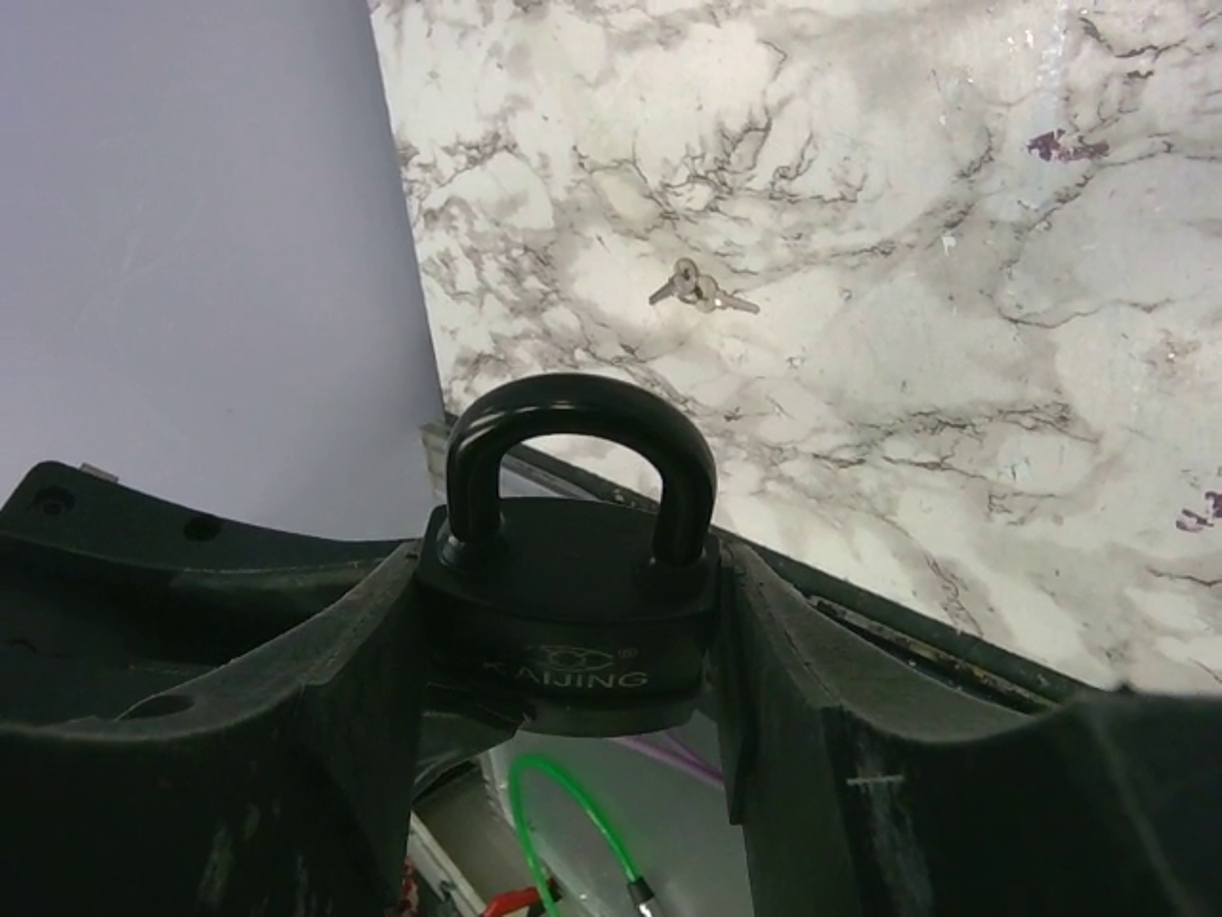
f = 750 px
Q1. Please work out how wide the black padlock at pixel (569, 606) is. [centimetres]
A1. 5.2 cm

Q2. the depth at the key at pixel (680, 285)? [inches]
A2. 16.1 in

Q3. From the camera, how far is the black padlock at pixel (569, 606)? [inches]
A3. 4.9 in

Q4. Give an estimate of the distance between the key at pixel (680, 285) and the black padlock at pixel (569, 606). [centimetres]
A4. 31.2 cm

